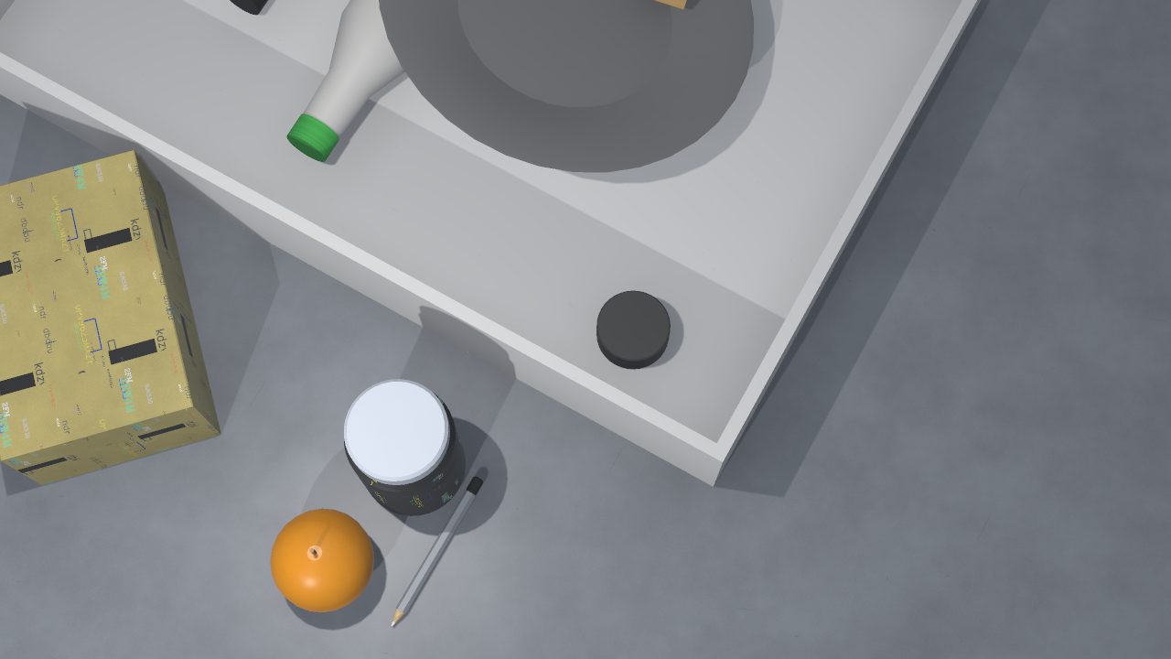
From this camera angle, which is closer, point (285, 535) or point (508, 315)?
point (285, 535)

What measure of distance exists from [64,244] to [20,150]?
0.138m

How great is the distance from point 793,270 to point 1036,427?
0.187 meters

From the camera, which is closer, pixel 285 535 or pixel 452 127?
pixel 285 535

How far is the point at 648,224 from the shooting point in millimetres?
1062

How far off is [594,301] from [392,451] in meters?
0.199

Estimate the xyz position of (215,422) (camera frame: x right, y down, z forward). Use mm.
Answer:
(-238, 60, 1014)

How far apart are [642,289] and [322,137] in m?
0.233

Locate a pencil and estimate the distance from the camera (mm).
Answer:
(437,548), 995 mm

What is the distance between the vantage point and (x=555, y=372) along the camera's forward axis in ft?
3.157

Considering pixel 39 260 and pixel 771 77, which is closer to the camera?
pixel 39 260

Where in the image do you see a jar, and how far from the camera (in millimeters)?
[404, 447], 913 millimeters

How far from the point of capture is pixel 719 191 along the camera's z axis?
3.506ft

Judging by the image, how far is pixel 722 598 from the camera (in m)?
0.993

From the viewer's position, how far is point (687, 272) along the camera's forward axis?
1.052 m

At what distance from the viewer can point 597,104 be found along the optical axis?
3.403 ft

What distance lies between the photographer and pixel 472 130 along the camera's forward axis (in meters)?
0.995

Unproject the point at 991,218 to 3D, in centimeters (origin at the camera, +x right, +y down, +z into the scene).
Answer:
(27.4, -7.5, 106.6)

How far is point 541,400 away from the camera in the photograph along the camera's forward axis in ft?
3.379
